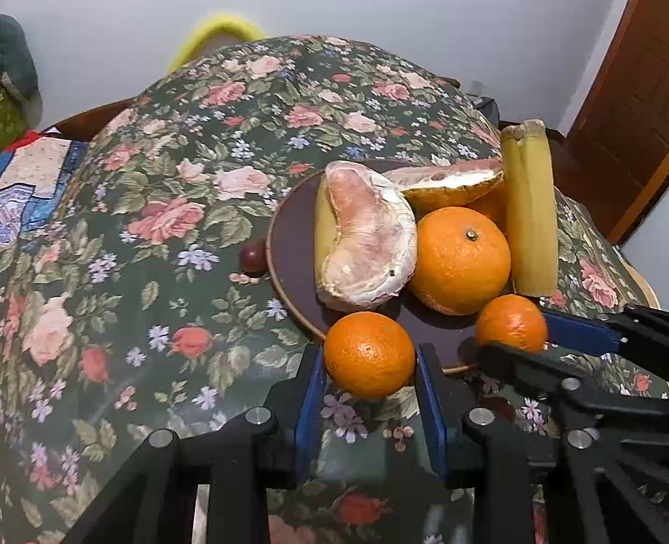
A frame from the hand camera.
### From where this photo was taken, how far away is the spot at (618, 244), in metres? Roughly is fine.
About 1.01 metres.

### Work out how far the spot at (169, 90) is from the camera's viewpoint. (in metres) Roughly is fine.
About 0.43 metres.

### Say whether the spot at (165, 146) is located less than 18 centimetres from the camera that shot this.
No.

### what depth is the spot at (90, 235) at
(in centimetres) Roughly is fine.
About 20 centimetres.

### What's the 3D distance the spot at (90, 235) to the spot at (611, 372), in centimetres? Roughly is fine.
About 41 centimetres.

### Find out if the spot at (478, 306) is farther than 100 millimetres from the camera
Yes.

